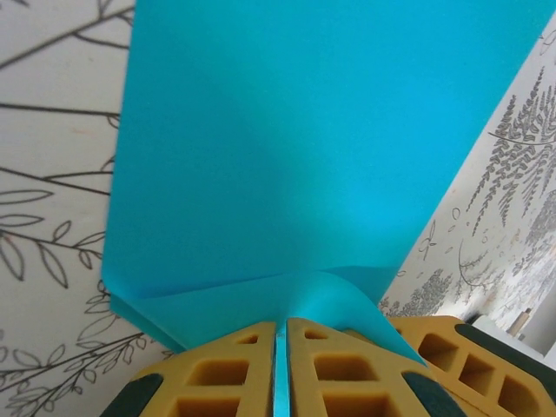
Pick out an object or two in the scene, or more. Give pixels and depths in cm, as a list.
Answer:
- paper (330, 156): 8.0 cm

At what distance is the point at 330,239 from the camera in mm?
94

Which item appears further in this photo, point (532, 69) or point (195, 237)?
point (532, 69)

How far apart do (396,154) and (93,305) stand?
0.081 m

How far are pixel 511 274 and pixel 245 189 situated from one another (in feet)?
0.947

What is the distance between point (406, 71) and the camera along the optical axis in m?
0.081

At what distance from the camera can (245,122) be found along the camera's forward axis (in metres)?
0.063

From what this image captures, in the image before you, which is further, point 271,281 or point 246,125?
point 271,281

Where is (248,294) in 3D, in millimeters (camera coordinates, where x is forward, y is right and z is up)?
(83, -6, -21)

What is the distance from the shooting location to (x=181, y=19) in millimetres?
48

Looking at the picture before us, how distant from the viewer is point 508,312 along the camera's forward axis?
13.91 inches

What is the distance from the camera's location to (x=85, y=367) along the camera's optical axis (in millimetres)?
65

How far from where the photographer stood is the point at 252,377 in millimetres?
63

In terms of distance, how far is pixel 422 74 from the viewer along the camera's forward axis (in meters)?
0.085

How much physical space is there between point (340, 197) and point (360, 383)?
44 mm

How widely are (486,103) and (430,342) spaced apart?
8.2 centimetres

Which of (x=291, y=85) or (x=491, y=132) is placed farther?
(x=491, y=132)

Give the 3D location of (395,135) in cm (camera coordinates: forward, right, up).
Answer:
(9.1, 3.2, 1.9)
